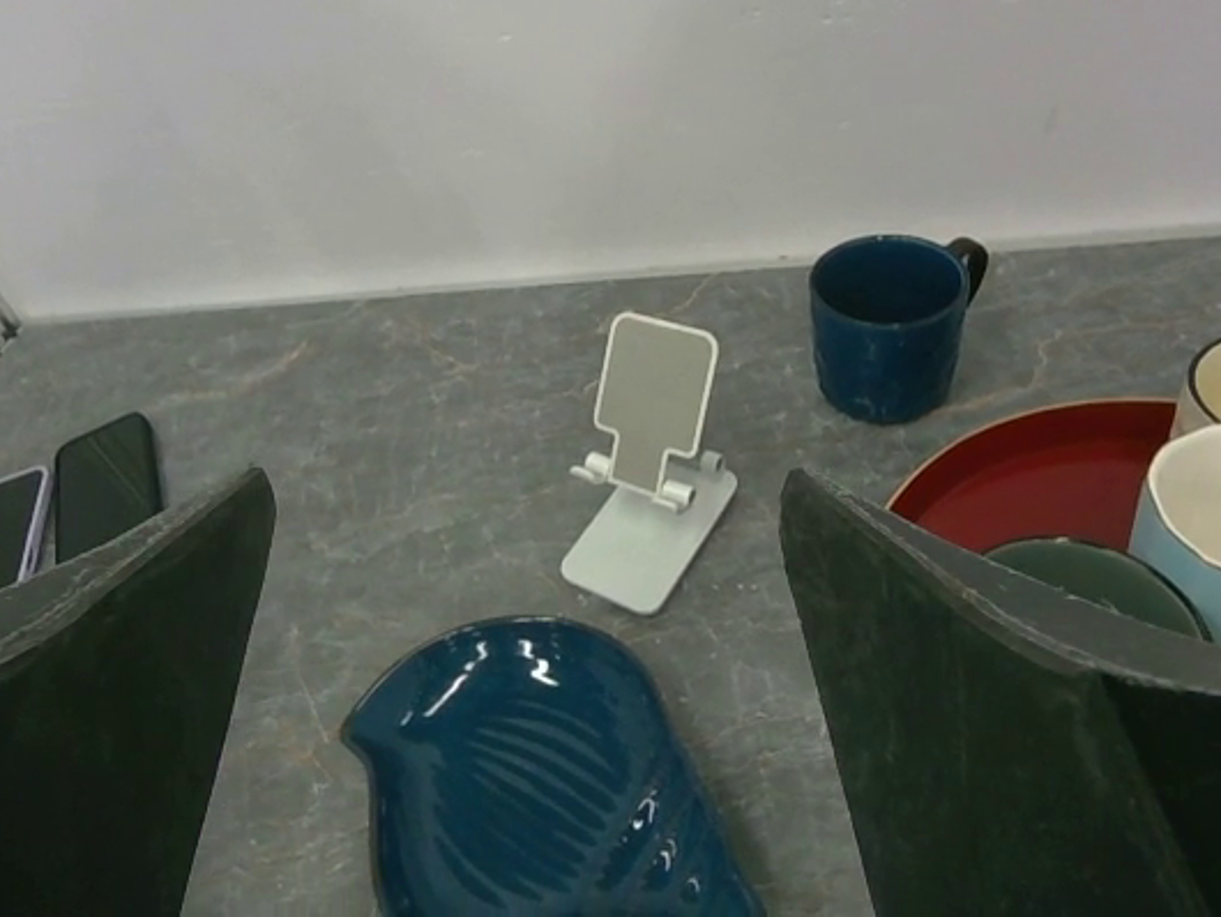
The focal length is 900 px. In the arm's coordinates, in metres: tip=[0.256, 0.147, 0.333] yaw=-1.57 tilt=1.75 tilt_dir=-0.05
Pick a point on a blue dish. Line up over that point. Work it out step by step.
Blue dish: at (535, 789)
Where the gripper would land: below the picture
Offset right in the picture ≈ -0.073 m
Offset up in the picture ≈ 0.101 m
Picture right, in the arm's axes = (cos(yaw), sin(yaw)) = (cos(-1.57), sin(-1.57)) = (0.001, -1.000)
Picture up, in the arm's axes = (-sin(yaw), cos(yaw)) = (1.000, 0.001)
Move = offset right × picture right + offset up × picture up = -0.073 × (0.001, -1.000) + 0.101 × (1.000, 0.001) = (0.101, 0.073) m
Target = tip + move = (0.256, 0.147) + (0.101, 0.073) = (0.357, 0.220) m
Length of the move = √(0.101² + 0.073²) = 0.125 m
Lined up to begin with (within 0.02 m)? 0.125 ≥ 0.02, so no
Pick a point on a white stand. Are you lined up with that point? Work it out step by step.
White stand: at (634, 554)
Where the gripper would land: below the picture
Offset right in the picture ≈ -0.013 m
Offset up in the picture ≈ 0.230 m
Picture right, in the arm's axes = (cos(yaw), sin(yaw)) = (cos(-1.57), sin(-1.57)) = (0.001, -1.000)
Picture up, in the arm's axes = (-sin(yaw), cos(yaw)) = (1.000, 0.001)
Move = offset right × picture right + offset up × picture up = -0.013 × (0.001, -1.000) + 0.230 × (1.000, 0.001) = (0.230, 0.013) m
Target = tip + move = (0.256, 0.147) + (0.230, 0.013) = (0.486, 0.160) m
Length of the move = √(0.230² + 0.013²) = 0.230 m
Lined up (within 0.02 m)? 0.230 ≥ 0.02, so no
